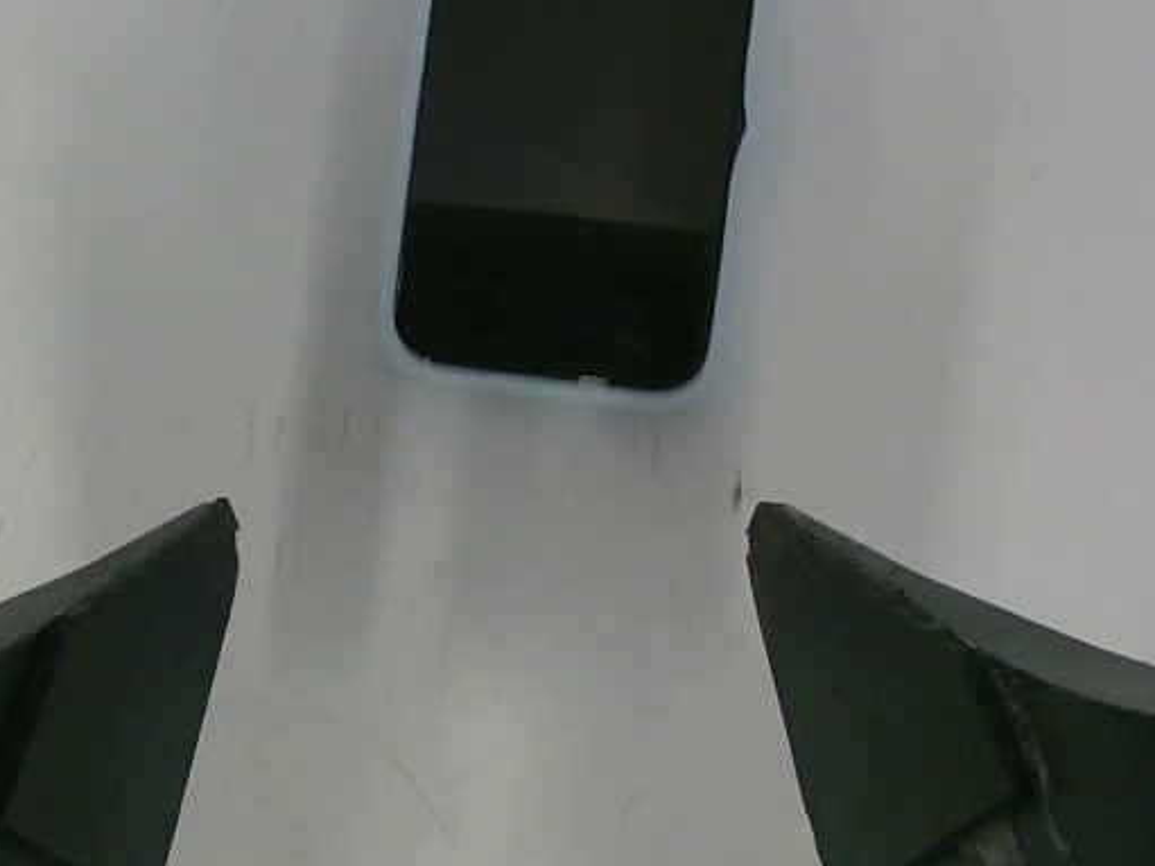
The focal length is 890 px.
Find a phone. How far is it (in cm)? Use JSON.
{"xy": [582, 89], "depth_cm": 19.6}
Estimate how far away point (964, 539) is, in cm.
20.7
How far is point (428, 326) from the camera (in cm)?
19.4
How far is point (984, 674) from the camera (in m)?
0.079
